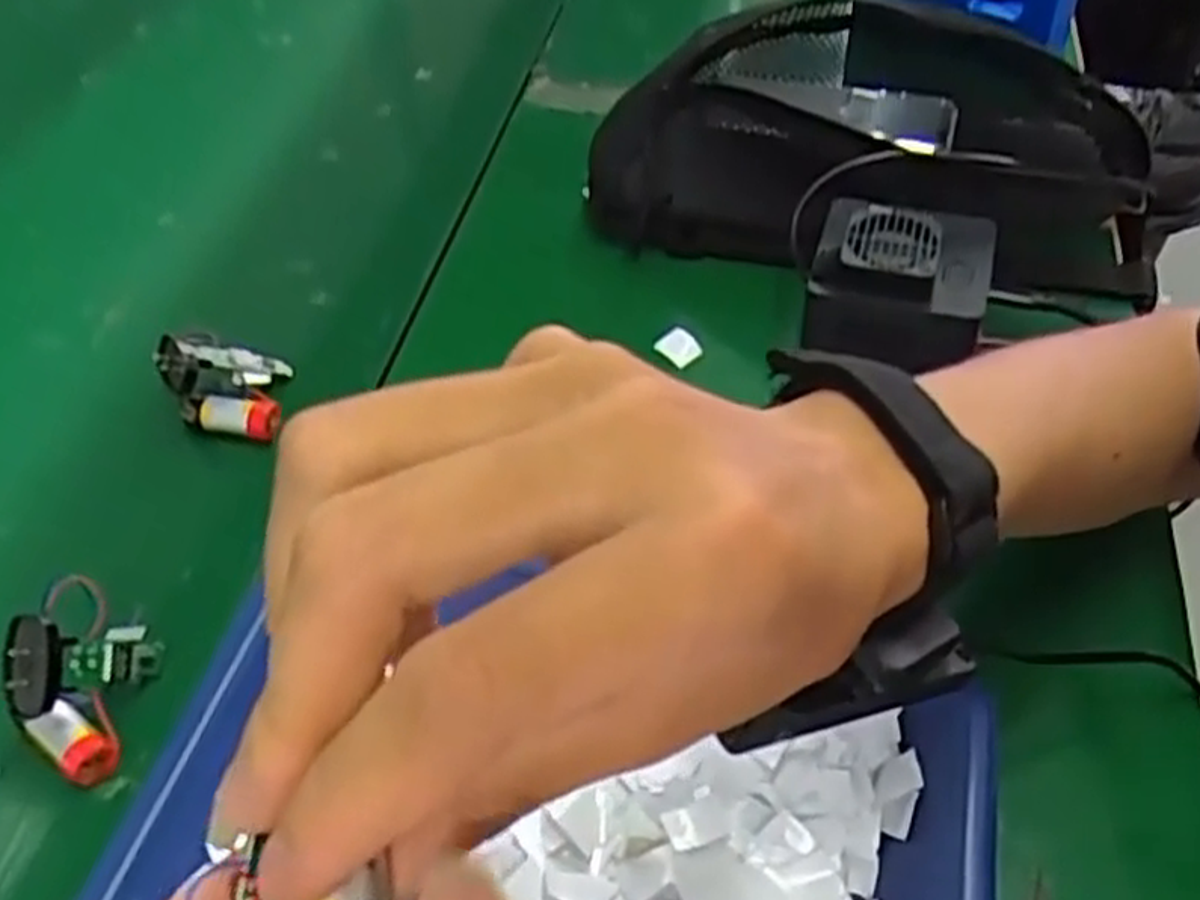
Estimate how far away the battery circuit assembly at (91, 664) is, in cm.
35.3
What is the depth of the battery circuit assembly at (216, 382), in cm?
45.8
